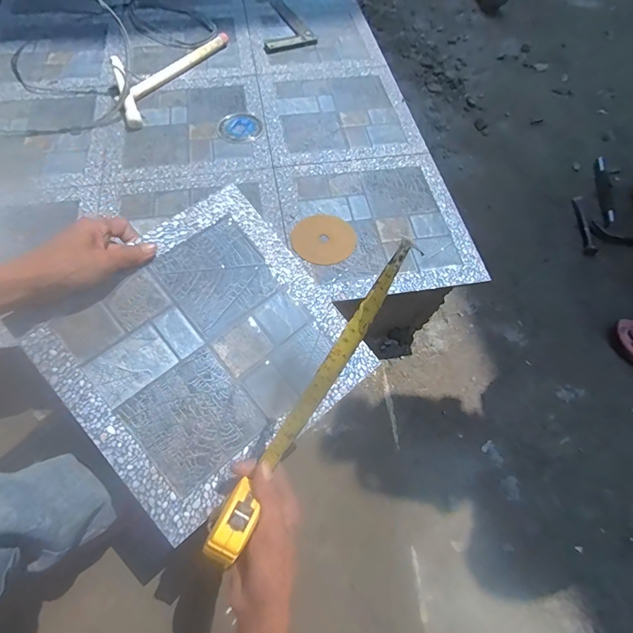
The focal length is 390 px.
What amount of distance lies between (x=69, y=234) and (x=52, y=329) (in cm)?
10.4

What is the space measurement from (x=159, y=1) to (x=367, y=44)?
56.8 centimetres

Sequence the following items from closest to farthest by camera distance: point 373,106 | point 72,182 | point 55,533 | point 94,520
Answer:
point 55,533 → point 94,520 → point 72,182 → point 373,106

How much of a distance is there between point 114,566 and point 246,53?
102.6 cm

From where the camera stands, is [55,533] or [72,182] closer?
[55,533]

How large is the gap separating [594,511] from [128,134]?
1.05 m

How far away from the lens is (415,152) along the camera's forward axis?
728 mm

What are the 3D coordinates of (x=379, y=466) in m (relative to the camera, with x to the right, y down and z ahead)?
(0.104, 0.249, 0.642)

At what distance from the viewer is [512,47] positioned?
1.31m

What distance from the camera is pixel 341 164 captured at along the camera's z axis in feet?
2.32

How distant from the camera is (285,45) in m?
0.90

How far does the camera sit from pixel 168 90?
807mm

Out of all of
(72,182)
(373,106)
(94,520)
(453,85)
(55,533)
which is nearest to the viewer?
(55,533)

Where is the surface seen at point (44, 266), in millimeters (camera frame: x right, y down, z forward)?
(-260, -48, 371)

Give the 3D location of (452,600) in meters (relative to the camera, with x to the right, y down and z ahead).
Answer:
(0.198, 0.416, 0.567)

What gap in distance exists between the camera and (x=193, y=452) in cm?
41.3

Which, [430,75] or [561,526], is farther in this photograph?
[430,75]

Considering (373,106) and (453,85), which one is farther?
(453,85)

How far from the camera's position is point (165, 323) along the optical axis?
1.433 ft

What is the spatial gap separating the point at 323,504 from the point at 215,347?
345mm

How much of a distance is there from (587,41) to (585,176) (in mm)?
721

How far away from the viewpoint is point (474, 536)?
23.56 inches

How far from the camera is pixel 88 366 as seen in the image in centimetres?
41.2
